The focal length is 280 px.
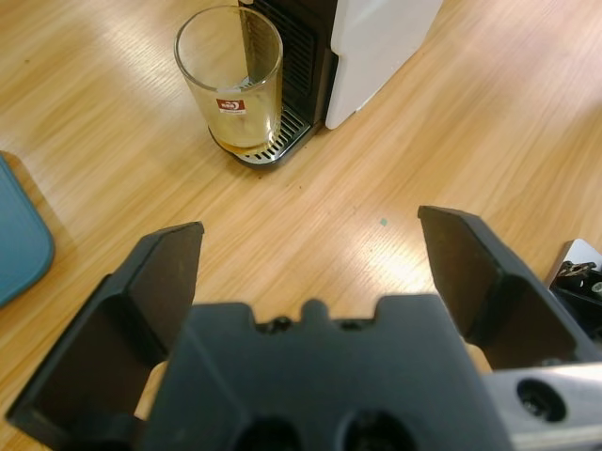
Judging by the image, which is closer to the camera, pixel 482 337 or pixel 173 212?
pixel 482 337

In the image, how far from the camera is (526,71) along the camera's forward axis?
1.159 feet

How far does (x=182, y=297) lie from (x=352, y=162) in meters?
0.24

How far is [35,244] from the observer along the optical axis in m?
0.24

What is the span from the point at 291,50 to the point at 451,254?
0.672 ft

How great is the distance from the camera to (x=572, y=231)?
30.5 cm

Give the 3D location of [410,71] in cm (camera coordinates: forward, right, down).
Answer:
(33.5, 12.4, -20.7)

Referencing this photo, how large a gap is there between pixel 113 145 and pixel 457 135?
369 mm

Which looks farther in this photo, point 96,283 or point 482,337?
point 96,283

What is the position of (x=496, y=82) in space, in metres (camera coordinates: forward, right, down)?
(0.344, 0.235, -0.201)

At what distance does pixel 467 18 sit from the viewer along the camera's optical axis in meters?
0.37

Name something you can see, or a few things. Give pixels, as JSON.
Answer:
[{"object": "clear glass", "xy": [229, 80]}]

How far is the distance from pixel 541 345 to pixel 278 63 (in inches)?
8.02

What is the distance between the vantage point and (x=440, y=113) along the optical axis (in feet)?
1.07

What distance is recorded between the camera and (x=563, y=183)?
0.32 m

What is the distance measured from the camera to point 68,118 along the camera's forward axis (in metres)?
0.28

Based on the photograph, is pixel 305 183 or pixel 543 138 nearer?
pixel 305 183

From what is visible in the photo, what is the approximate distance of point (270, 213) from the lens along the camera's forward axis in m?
0.28
